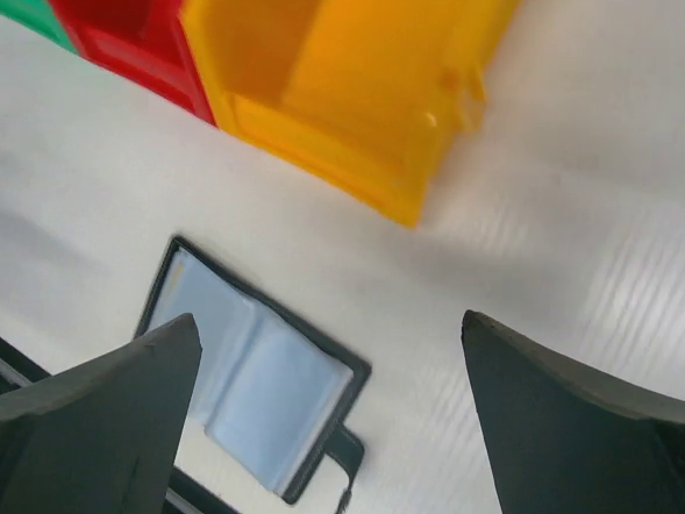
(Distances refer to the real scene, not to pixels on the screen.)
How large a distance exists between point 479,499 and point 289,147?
202mm

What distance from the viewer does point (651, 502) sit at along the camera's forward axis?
0.062 meters

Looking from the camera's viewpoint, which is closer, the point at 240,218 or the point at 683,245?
the point at 683,245

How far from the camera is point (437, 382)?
9.28 inches

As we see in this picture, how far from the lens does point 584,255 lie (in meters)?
0.208

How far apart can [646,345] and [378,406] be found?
0.132m

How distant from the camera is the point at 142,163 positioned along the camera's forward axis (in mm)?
309

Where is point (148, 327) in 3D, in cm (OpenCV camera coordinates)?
(-13.4, 4.9, 30.9)

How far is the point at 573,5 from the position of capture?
205 millimetres

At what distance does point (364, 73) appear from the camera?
0.242 meters

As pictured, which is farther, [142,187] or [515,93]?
[142,187]

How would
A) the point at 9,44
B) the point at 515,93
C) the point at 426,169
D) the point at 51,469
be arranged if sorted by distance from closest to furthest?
the point at 51,469 < the point at 426,169 < the point at 515,93 < the point at 9,44

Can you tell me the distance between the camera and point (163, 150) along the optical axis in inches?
11.84

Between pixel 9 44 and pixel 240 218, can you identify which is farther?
pixel 9 44

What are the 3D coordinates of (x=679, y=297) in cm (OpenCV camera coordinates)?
(14.4, 1.7, 19.4)

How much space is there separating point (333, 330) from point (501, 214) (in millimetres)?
110

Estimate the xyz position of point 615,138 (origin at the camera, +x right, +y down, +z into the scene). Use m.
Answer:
(0.120, -0.052, 0.201)

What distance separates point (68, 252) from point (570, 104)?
34.8 cm

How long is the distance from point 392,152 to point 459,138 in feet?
0.114

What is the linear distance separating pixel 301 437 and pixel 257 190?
147mm

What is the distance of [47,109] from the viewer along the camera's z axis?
34.5 cm

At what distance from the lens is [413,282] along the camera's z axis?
239mm

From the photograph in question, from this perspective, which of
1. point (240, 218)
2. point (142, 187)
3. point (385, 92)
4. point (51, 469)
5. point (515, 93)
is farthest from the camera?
point (142, 187)
